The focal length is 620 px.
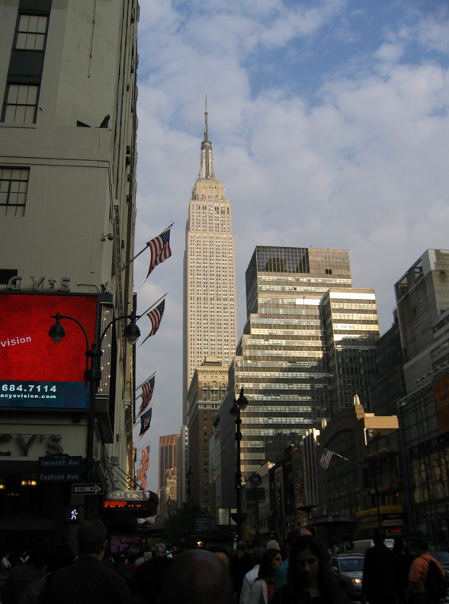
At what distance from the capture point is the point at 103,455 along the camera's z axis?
32.2m

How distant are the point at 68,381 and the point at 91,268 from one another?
5294 millimetres

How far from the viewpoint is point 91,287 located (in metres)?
27.8

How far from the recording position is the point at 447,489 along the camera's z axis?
56.7 m

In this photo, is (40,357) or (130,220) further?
(130,220)

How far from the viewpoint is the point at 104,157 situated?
3070 centimetres

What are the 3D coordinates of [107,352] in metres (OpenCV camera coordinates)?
(-5.87, 2.55, 31.11)

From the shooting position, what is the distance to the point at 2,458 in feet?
81.7

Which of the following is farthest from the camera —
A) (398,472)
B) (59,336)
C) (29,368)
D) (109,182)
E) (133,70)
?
(398,472)

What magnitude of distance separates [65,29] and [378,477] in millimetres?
60515

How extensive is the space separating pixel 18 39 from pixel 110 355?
17.7 metres

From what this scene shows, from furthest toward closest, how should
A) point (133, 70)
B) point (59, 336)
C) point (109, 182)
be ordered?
point (133, 70) > point (109, 182) > point (59, 336)

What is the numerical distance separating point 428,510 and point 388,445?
35.9 ft

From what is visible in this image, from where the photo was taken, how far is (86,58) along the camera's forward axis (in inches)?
1325

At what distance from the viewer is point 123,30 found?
39656mm

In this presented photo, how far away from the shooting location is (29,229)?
28.5 m

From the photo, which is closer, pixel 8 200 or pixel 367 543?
pixel 8 200

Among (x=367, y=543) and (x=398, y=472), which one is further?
(x=398, y=472)

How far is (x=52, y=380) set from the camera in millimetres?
26047

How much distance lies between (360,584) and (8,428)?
595 inches

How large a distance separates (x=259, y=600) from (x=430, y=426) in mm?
57504

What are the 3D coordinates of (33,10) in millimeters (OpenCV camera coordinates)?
(-10389, -15832, 33562)

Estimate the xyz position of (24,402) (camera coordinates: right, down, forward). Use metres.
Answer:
(-8.30, 4.15, 25.59)
